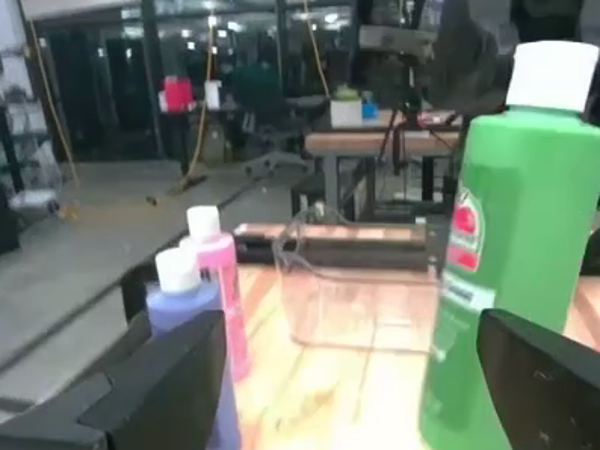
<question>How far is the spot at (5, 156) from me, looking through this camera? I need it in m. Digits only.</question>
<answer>3.81</answer>
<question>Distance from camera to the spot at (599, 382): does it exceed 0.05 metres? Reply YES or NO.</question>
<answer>YES</answer>
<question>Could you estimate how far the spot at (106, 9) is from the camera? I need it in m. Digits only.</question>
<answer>4.81</answer>
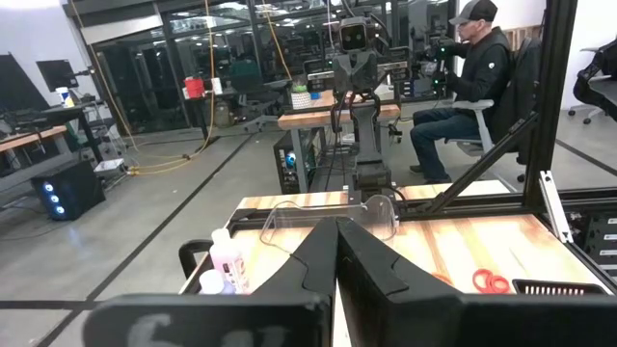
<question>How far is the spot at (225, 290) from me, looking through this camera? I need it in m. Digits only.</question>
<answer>0.42</answer>
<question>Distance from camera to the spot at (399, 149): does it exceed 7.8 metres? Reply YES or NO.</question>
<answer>NO</answer>
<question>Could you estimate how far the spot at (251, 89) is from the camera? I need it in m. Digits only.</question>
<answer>4.10</answer>
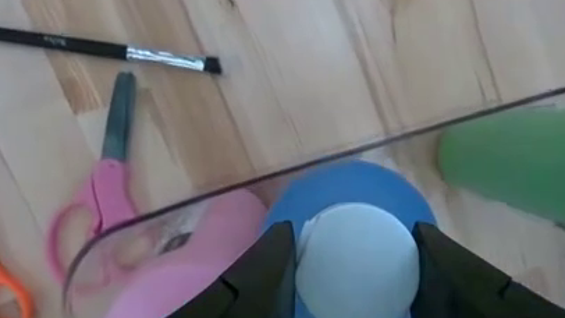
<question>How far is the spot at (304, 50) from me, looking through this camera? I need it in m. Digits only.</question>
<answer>0.25</answer>
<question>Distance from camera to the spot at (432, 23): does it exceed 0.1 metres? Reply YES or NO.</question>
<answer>YES</answer>
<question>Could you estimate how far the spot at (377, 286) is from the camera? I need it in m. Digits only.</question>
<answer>0.09</answer>
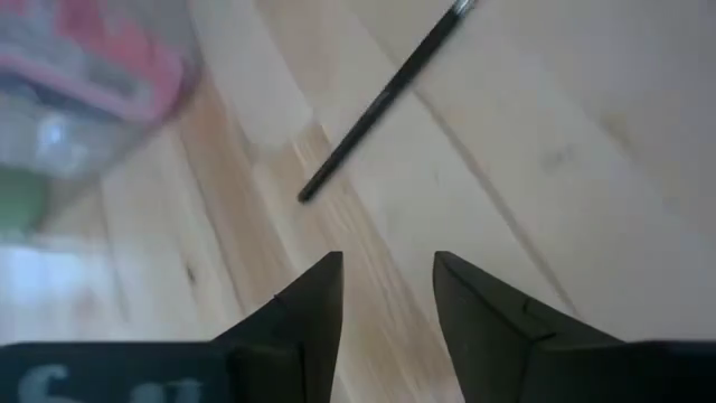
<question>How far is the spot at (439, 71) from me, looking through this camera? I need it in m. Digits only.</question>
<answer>0.15</answer>
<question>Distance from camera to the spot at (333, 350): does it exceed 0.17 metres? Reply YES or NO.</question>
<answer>NO</answer>
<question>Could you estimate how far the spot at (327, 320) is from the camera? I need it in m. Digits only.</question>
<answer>0.08</answer>
